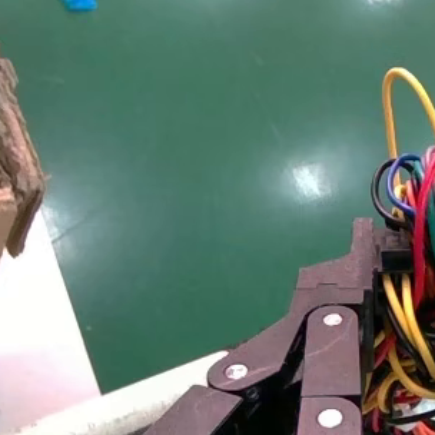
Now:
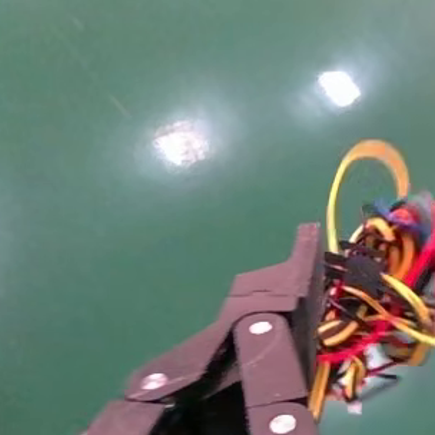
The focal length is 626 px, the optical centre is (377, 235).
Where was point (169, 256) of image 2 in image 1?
[293, 269]
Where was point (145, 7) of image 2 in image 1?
[314, 55]
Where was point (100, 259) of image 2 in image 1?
[237, 259]
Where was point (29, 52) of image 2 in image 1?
[216, 78]
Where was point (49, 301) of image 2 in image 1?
[191, 284]
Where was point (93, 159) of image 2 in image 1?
[248, 174]
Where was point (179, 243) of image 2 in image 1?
[303, 260]
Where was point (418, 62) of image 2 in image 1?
out of view
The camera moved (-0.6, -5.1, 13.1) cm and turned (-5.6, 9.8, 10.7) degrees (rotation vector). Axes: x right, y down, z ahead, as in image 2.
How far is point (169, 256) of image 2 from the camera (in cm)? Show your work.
Match in image 1: (293, 269)
Lens distortion: small
Without the rotation = (293, 269) rotated by (5.6, -9.8, -10.7) degrees = (184, 234)
Disparity in y = 234 - 256 = -22 px
Pixels from centre = 234 - 235 = -1 px
Depth = (focal length * move down - pixels from centre * move ahead) / disparity = (626 * (-5.1) - (-1) * 13.1) / (-22) = (-3192.6 - (-13.1)) / (-22) = -3179.5 / (-22) = 144.5 cm
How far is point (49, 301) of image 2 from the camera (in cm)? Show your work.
Match in image 1: (191, 284)
Lens distortion: small
Without the rotation = (191, 284) rotated by (5.6, -9.8, -10.7) degrees = (77, 270)
Disparity in y = 270 - 301 = -31 px
Pixels from centre = 270 - 235 = 35 px
Depth = (focal length * move down - pixels from centre * move ahead) / disparity = (626 * (-5.1) - 35 * 13.1) / (-31) = (-3192.6 - 458.5) / (-31) = -3651.1 / (-31) = 117.8 cm
